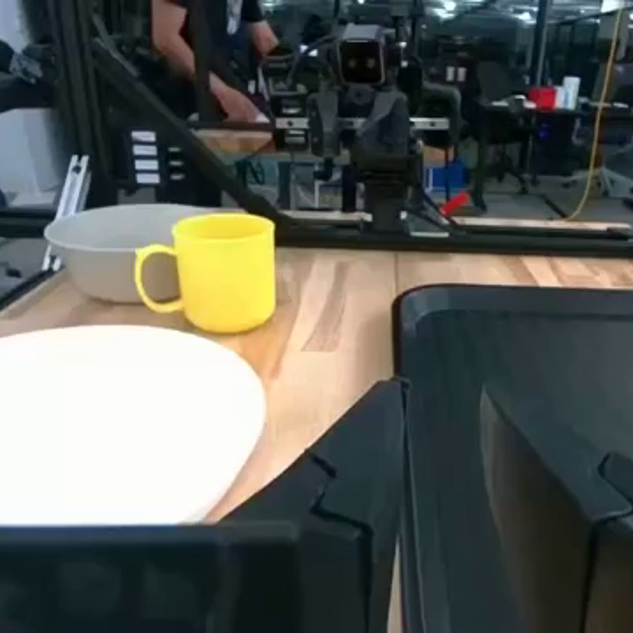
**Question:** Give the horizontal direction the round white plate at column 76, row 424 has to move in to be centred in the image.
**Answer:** Right

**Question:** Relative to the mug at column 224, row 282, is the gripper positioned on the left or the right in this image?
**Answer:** Right

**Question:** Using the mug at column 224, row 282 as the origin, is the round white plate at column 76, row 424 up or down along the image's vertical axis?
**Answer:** Down

